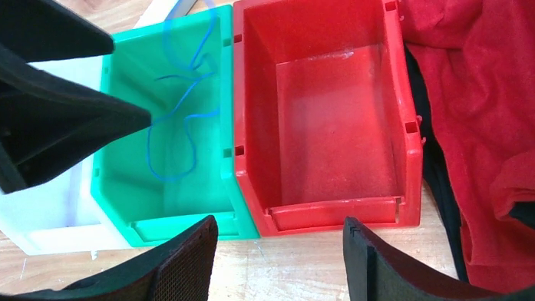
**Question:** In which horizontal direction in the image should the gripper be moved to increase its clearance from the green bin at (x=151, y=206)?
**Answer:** right

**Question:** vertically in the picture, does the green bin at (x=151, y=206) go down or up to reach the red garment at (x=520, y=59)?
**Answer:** up

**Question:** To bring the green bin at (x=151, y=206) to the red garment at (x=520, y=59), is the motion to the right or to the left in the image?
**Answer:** right

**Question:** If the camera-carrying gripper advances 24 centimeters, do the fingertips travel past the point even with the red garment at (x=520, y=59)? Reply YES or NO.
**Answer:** YES

